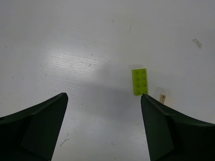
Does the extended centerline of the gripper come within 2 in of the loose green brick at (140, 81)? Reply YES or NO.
NO
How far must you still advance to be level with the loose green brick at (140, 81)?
~0.119 m
